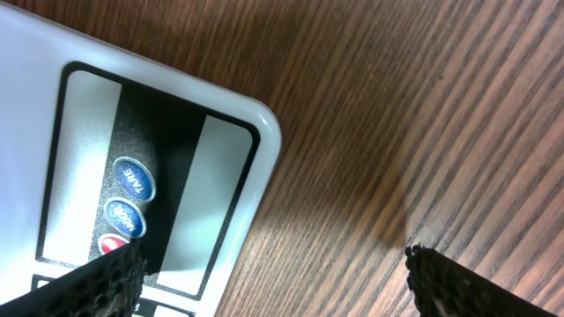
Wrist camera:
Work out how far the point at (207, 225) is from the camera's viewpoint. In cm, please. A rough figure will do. 9 centimetres
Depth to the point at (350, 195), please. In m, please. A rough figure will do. 0.10 metres
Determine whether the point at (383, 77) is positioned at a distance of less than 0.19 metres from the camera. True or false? True
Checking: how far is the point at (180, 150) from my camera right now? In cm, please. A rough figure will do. 8 centimetres
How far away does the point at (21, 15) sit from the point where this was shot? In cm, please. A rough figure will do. 7 centimetres
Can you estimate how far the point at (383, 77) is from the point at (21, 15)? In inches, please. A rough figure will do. 4 inches
